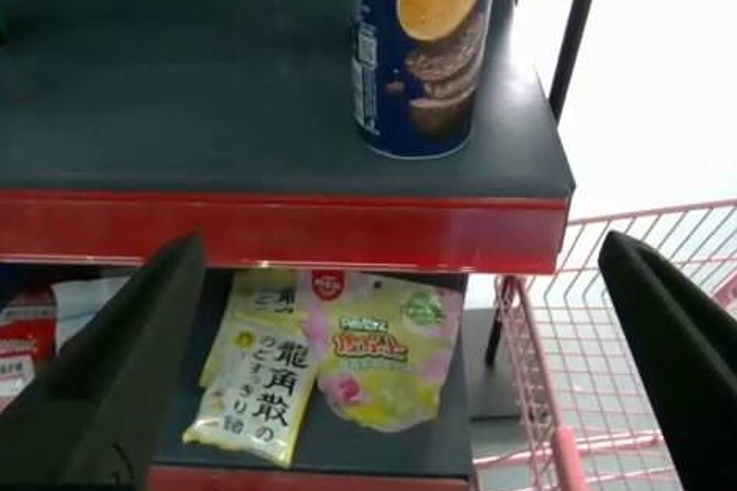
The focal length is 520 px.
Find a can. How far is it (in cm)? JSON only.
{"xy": [419, 22], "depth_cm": 21.4}
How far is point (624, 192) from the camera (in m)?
1.789
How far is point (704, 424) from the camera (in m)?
0.086
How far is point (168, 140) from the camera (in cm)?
29.4
